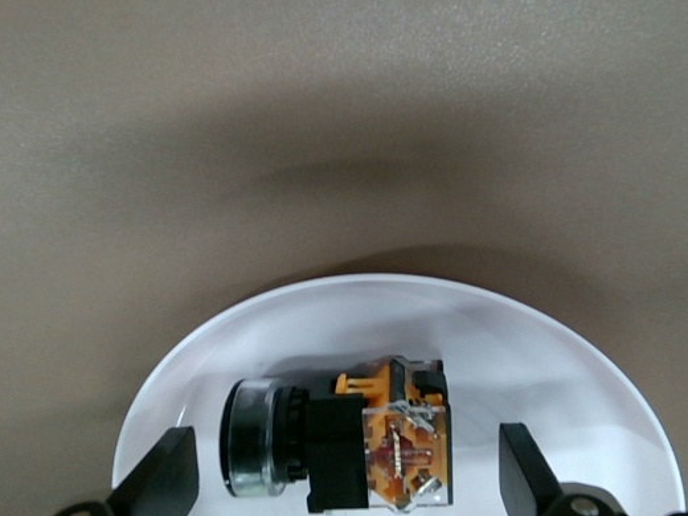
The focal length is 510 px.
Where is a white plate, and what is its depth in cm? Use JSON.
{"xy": [517, 367], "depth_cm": 16.1}
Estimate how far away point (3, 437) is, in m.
0.19
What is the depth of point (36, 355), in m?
0.18
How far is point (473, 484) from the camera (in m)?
0.18
